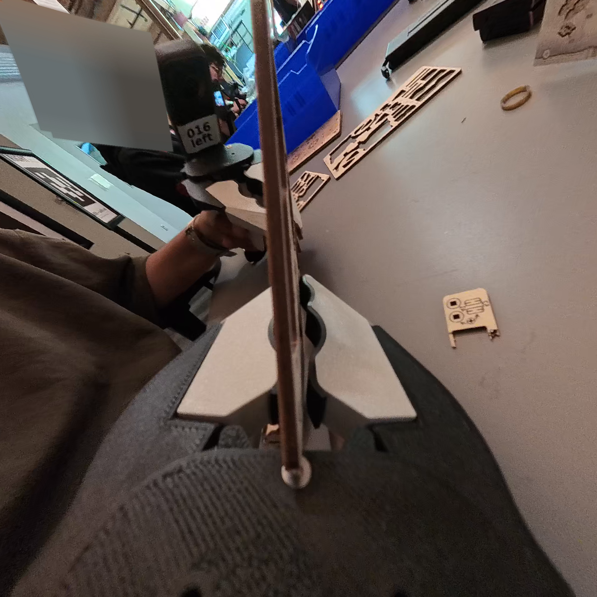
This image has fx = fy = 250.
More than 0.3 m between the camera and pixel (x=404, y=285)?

no

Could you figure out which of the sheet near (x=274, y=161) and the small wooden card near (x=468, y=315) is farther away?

the small wooden card

